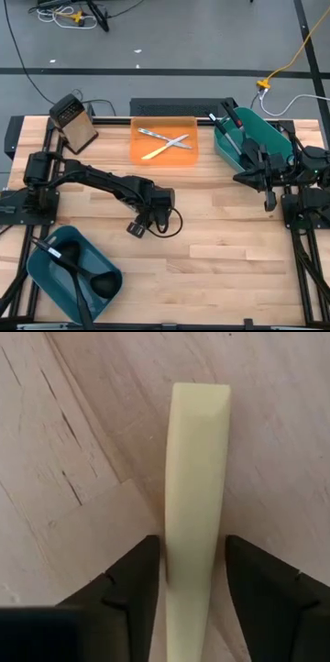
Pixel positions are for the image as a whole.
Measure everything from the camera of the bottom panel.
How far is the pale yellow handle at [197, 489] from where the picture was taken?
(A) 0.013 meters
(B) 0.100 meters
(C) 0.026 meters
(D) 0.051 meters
(B)

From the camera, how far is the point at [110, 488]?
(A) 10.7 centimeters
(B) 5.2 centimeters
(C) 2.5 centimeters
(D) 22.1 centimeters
(A)

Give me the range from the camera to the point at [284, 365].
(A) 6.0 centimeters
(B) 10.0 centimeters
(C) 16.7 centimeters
(B)

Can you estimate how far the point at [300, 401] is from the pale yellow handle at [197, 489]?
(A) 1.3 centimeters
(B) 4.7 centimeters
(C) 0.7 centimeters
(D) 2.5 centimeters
(B)

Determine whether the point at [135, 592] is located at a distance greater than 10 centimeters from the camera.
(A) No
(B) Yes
(A)

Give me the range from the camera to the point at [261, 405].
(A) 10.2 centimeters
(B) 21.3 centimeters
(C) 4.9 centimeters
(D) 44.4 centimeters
(A)

